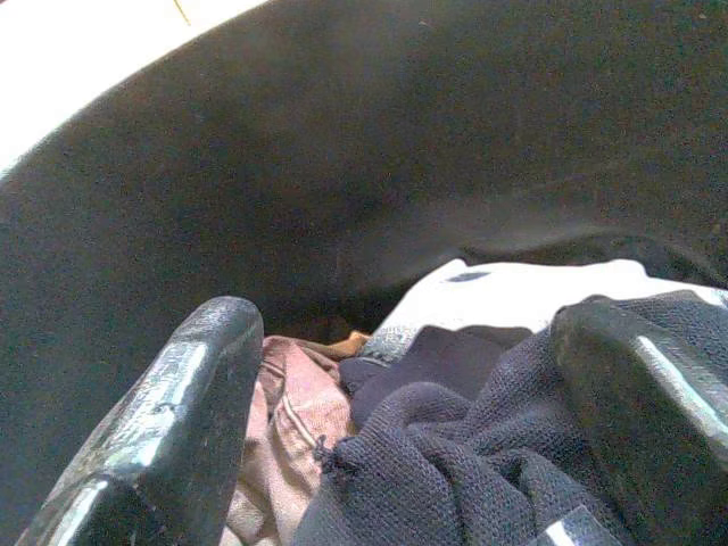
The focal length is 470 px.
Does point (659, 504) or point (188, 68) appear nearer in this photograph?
point (659, 504)

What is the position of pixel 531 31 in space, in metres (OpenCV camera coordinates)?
(0.054, -0.079, 0.151)

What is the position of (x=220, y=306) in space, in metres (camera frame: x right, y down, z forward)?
(-0.028, 0.007, 0.089)

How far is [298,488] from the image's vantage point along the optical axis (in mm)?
147

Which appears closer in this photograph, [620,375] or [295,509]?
[620,375]

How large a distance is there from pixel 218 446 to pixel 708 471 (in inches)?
2.72

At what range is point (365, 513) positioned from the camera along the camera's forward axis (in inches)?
3.25

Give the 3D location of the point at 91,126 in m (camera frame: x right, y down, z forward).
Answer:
(-0.080, -0.042, 0.133)

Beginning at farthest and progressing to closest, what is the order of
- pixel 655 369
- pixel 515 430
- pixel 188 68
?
pixel 188 68 > pixel 515 430 > pixel 655 369

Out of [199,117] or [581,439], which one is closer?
[581,439]

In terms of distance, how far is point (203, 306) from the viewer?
0.300ft

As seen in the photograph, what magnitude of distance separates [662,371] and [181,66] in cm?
14.2

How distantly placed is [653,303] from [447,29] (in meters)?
0.11

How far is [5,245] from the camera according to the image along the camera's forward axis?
5.06 inches

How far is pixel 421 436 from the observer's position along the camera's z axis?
90 millimetres

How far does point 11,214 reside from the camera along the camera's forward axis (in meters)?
0.13

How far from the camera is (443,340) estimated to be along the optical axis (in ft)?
0.54

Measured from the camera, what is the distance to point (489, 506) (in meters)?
0.08

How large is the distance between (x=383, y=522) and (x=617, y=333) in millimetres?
52

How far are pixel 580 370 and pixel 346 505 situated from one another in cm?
5.2

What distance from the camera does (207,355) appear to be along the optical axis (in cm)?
7.1

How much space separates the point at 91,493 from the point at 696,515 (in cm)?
7.7

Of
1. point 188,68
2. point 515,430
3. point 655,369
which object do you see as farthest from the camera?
point 188,68
